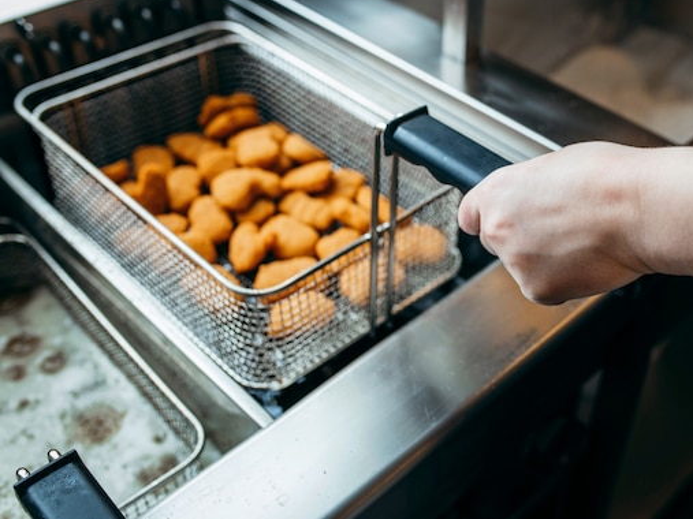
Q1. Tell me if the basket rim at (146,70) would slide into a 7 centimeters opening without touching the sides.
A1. no

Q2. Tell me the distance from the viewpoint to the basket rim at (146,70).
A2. 0.961 meters

